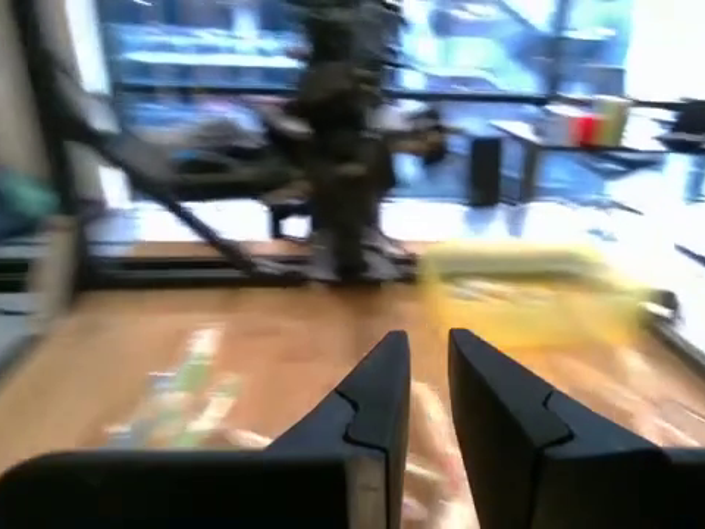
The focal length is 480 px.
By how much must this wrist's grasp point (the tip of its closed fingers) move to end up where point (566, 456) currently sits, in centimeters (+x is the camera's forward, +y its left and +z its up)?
(-5.6, -0.5, -0.3)

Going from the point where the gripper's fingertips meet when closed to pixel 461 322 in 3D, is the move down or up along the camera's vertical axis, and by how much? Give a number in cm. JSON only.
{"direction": "down", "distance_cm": 4.6}

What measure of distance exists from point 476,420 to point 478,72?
372.7cm

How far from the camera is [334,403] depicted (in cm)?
7.0

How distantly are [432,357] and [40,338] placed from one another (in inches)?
17.33

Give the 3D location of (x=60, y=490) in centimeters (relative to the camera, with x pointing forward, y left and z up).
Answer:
(3.6, 2.1, -1.7)

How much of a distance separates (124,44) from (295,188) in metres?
3.522

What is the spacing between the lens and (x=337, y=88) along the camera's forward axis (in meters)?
0.399

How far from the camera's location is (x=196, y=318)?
0.600 metres

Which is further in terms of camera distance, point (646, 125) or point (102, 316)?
point (646, 125)

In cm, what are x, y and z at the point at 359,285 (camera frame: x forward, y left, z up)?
(68.2, -1.1, -3.0)

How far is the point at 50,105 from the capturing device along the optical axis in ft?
1.866

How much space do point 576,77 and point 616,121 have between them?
4.688 feet

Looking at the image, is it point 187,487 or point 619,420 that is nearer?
point 187,487

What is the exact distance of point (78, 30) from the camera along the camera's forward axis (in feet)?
10.351

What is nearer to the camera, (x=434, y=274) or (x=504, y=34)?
(x=434, y=274)

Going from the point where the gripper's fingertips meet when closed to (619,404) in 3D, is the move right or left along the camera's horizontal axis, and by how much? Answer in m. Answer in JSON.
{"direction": "right", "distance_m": 0.236}

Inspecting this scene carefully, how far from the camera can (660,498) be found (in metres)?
0.035

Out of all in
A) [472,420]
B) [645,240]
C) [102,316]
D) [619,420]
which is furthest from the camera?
[645,240]

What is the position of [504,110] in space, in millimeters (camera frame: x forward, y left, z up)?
(3462, -1138, 1145)

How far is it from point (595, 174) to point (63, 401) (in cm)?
375.1

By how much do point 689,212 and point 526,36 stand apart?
1843 millimetres

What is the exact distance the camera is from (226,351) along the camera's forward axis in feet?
1.755

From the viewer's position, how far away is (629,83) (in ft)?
10.804

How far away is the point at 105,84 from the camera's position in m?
3.349

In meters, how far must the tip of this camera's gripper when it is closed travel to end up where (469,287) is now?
0.571

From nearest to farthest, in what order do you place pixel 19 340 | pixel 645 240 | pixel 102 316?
pixel 19 340, pixel 102 316, pixel 645 240
